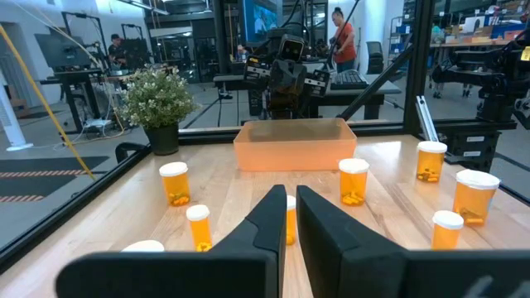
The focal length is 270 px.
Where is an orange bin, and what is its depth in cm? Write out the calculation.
Position in the image: (302, 144)
Endpoints: (234, 146), (355, 143)
Apparent size = √((355 − 234)² + (146 − 143)²) = 121 px
True size ≈ 23.8 cm
Distance from the camera = focal length × true size / apparent size = 270 × 23.8 / 121 = 53.1 cm
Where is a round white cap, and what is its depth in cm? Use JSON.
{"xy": [448, 219], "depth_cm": 28.2}
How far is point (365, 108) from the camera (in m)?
0.99
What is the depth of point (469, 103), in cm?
356.4
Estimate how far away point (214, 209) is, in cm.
44.2
